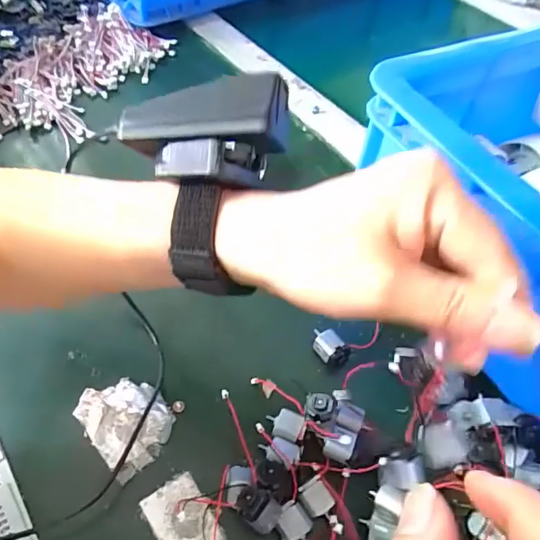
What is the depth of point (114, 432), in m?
0.32
